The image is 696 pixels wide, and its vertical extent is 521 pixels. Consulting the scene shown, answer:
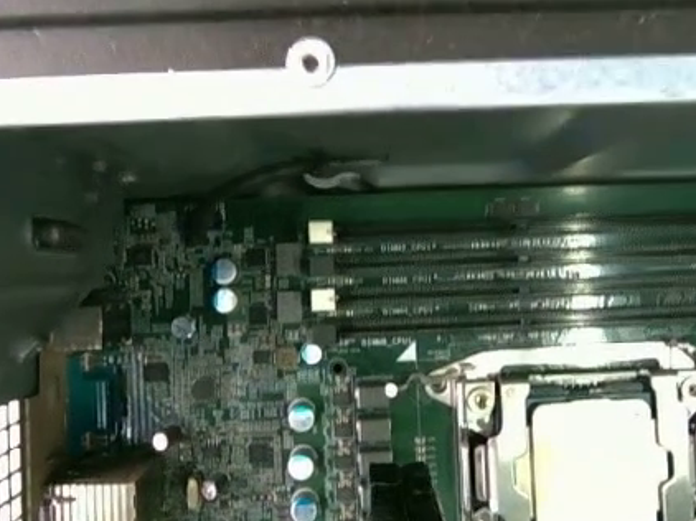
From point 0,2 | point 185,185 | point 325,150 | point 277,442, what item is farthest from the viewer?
point 277,442

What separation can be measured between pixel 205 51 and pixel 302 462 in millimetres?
161

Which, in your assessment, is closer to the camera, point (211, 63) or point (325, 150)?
point (211, 63)

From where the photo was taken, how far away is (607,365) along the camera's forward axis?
0.212 meters

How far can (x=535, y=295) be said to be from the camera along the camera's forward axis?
0.212 metres

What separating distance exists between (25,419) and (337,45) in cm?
15.4

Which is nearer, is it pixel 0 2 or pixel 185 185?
pixel 0 2

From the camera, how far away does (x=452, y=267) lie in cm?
21.2

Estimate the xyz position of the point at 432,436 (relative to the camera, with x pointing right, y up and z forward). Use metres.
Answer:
(0.027, -0.056, 0.212)

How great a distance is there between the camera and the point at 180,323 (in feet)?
0.690

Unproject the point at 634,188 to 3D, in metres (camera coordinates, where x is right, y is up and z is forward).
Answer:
(0.095, 0.024, 0.213)

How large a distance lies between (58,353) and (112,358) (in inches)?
0.78

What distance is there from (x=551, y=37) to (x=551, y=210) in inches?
6.09

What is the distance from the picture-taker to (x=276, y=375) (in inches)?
8.35

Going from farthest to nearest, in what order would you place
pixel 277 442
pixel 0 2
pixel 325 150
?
1. pixel 277 442
2. pixel 325 150
3. pixel 0 2

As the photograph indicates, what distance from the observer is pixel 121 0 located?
0.064 metres

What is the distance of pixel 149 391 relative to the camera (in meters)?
0.211

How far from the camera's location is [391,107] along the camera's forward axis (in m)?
0.066

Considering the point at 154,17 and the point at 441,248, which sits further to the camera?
the point at 441,248

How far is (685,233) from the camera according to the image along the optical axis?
8.38 inches

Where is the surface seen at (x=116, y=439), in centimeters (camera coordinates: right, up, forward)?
(-7.3, -5.6, 20.8)

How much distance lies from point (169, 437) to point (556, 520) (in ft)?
0.406

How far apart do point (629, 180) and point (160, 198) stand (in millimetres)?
153
